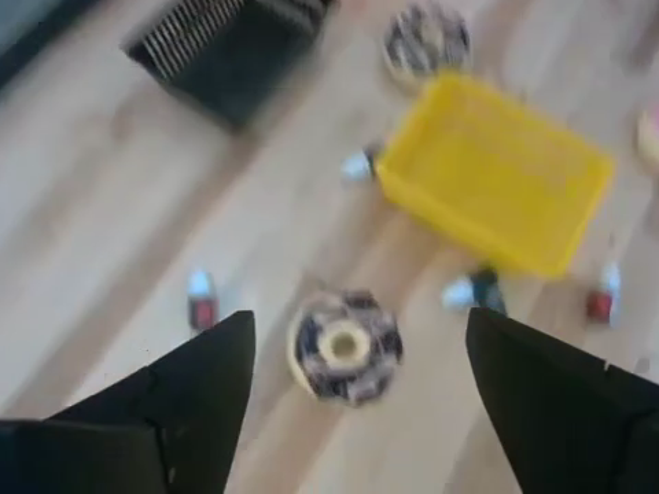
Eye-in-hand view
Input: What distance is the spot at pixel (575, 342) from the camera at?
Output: 35.2cm or so.
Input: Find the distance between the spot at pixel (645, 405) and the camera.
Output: I'd estimate 6.1cm.
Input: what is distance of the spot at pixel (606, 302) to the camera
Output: Somewhere near 34.3cm.
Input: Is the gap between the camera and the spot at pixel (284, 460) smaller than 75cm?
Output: Yes
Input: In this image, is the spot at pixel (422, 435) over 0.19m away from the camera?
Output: Yes
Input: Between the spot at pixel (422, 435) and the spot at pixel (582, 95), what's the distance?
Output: Estimated: 34.8cm.
